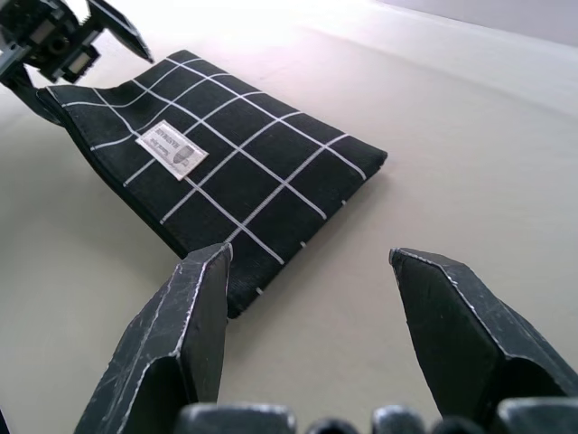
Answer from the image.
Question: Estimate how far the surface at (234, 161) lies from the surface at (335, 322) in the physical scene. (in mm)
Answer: 125 mm

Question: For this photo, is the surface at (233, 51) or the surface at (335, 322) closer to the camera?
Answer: the surface at (335, 322)

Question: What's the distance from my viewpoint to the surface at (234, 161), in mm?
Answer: 245 mm

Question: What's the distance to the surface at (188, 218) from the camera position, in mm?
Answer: 227 mm

